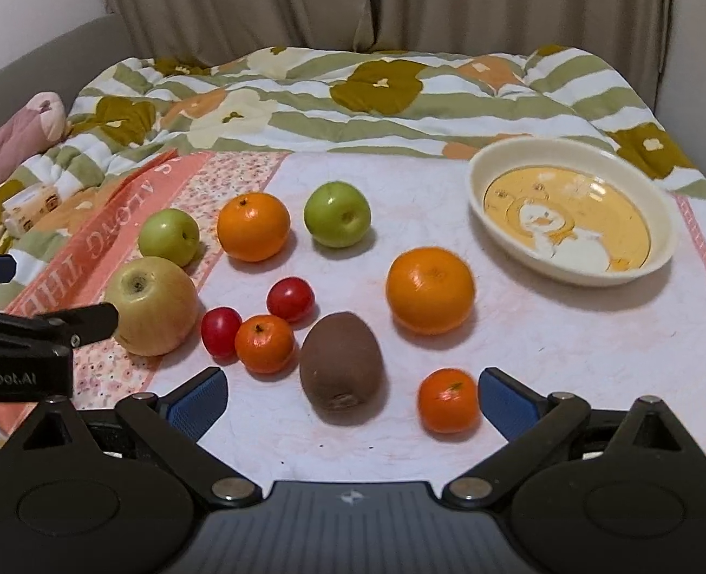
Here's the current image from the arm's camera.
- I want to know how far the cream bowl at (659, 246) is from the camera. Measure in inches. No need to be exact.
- About 11 inches.
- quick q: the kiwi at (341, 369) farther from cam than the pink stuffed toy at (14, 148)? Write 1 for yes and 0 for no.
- 0
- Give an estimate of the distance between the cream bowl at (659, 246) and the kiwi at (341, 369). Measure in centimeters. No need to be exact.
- About 28 centimeters.
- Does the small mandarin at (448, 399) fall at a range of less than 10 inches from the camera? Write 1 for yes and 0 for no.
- 1
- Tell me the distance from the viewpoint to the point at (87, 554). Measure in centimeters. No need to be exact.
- About 4 centimeters.
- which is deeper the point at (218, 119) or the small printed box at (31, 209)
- The point at (218, 119).
